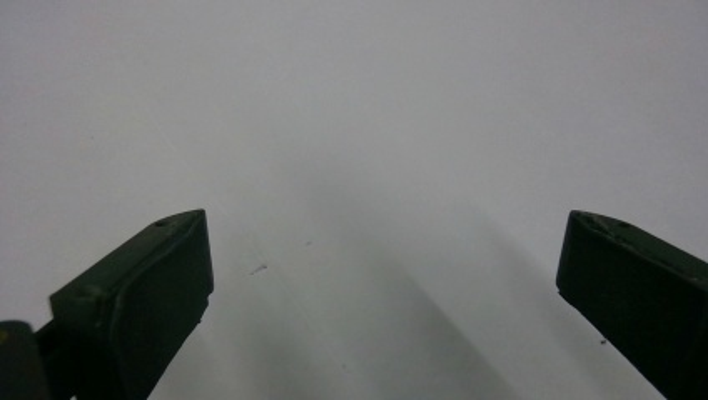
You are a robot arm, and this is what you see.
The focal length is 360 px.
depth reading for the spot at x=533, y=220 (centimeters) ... 14.6
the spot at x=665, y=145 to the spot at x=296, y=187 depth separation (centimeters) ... 3.5
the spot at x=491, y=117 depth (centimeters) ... 17.4
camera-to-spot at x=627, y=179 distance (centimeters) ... 16.3
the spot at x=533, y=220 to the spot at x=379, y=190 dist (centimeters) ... 6.3
